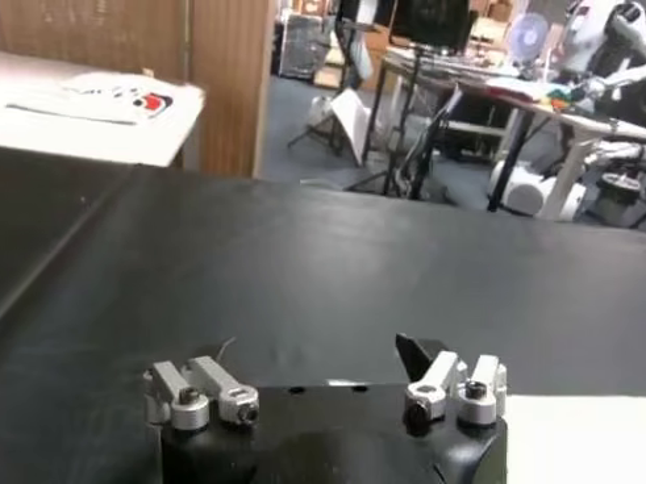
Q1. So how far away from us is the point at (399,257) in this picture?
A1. Approximately 44.2 cm.

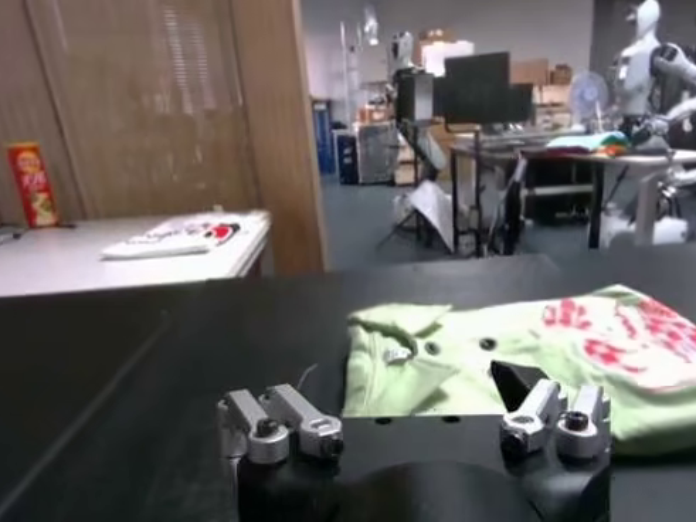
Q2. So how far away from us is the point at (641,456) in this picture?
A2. Approximately 29.2 cm.

